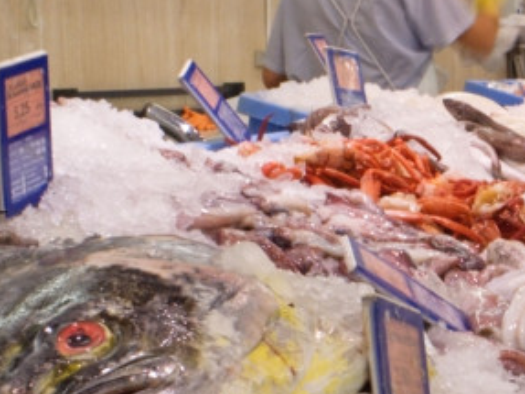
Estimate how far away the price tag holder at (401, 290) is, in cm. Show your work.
Edge pixels: (347, 250), (470, 330)
Physical span ≈ 33.0 cm
Apparent span = √((470 - 347)² + (330 - 250)²) = 147 px
Focal length ≈ 1300 px
Distance = focal length × physical span / apparent span = 1300 × 33.0 / 147 = 291.8 cm
